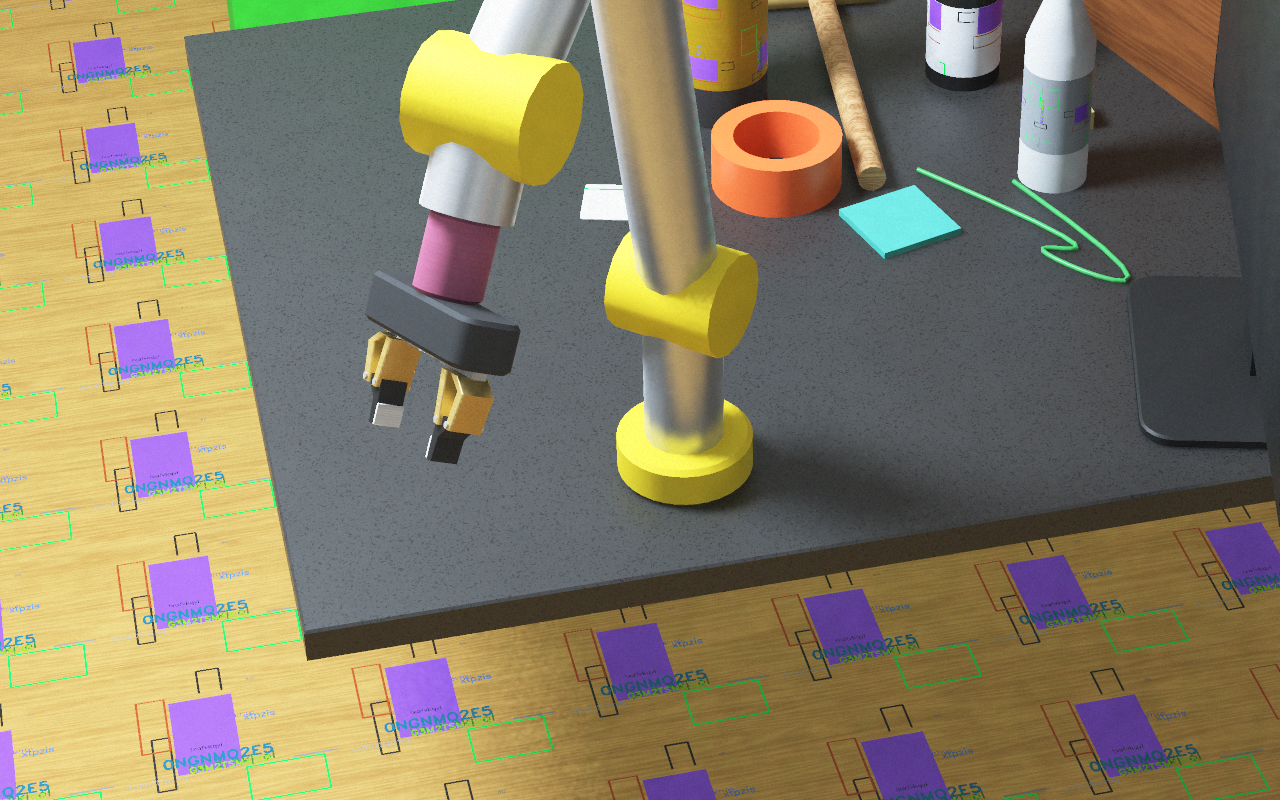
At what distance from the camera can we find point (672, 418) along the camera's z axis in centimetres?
233.3

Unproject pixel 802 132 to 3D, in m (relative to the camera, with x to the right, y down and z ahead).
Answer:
(0.143, -0.236, 2.713)

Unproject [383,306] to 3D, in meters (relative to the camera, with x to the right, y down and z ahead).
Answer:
(-0.166, -0.061, 1.993)

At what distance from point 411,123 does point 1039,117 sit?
86.0cm

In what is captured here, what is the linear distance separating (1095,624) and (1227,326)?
0.87 m

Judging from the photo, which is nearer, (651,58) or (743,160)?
(651,58)

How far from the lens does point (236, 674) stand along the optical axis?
3.29 meters

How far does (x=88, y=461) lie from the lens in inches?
141.16

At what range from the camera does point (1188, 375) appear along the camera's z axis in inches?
96.70

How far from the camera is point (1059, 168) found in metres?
2.67

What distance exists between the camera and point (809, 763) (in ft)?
10.38

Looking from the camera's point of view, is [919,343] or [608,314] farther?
[919,343]

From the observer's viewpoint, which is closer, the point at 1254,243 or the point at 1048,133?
the point at 1254,243

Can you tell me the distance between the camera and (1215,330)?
8.211 feet

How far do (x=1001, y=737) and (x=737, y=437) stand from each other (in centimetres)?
92.8

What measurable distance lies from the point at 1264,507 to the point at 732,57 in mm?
1051

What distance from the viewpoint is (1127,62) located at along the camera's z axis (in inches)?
112.22

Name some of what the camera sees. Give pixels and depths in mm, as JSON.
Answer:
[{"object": "tile", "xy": [899, 221], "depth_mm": 2644}]
